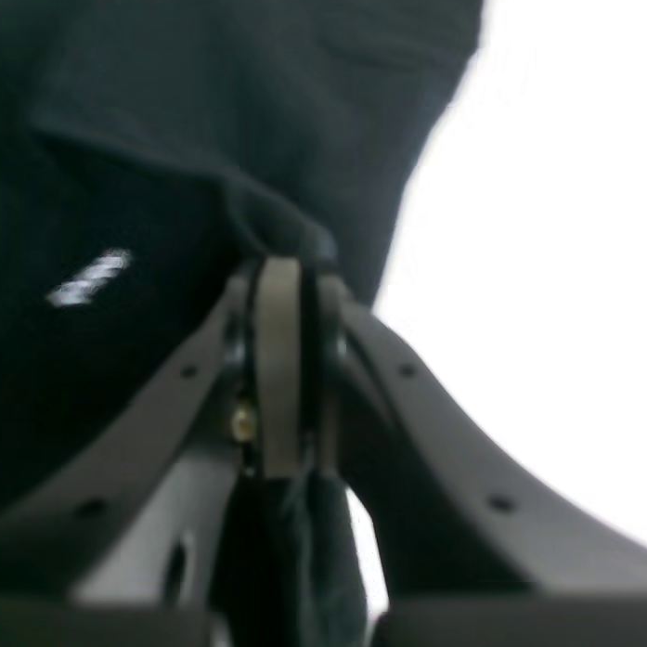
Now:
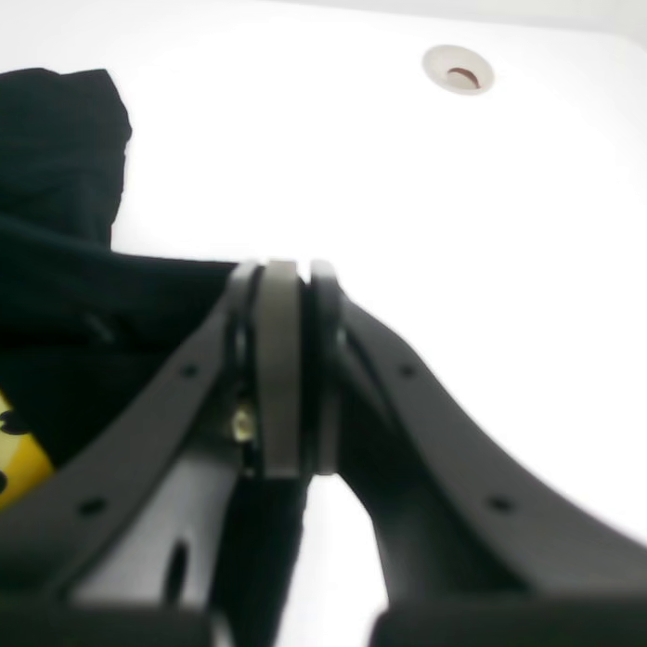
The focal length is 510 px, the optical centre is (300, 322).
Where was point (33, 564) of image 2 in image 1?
on the gripper
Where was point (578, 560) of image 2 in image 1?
on the gripper
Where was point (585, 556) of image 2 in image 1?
on the gripper
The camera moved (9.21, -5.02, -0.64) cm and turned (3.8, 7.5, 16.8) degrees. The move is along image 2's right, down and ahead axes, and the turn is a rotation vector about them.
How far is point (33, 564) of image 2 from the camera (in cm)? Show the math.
In image 1: it moves with the camera, so can't triangulate
Depth by eye ≈ 5.0 cm
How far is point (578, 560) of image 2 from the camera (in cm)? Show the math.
In image 1: it moves with the camera, so can't triangulate
Depth by eye ≈ 5.1 cm
